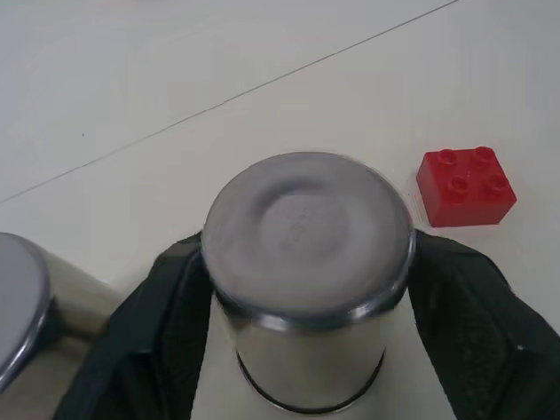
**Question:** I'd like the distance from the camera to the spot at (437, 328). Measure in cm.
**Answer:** 7.5

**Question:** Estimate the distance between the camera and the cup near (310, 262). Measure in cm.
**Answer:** 7.3

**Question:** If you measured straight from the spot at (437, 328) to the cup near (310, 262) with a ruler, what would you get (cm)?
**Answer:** 3.2

